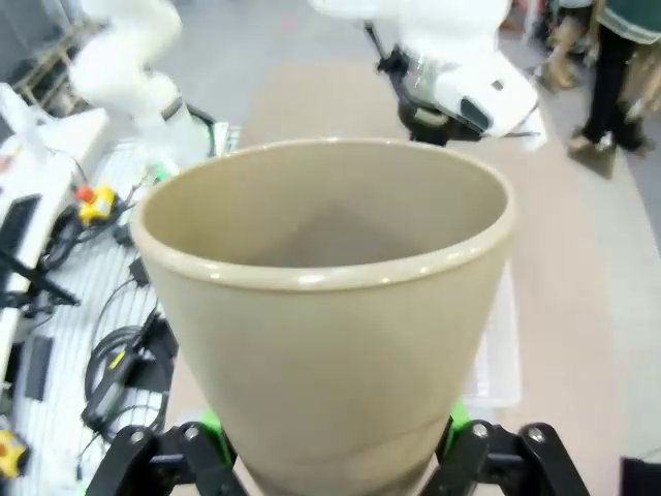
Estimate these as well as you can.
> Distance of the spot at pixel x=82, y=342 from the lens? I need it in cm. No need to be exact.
It's about 64cm away.
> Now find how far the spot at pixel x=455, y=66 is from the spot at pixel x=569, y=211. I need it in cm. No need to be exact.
Estimated: 37cm.
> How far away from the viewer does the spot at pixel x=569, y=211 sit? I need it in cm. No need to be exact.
That's 49cm.
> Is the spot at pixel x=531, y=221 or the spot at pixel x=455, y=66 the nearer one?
The nearer one is the spot at pixel x=455, y=66.
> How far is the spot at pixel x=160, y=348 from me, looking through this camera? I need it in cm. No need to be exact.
Roughly 60cm from the viewpoint.
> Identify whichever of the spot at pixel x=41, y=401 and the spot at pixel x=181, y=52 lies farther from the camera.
The spot at pixel x=181, y=52, I'd say.
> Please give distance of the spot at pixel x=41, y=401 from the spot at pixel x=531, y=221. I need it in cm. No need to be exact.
I get 97cm.
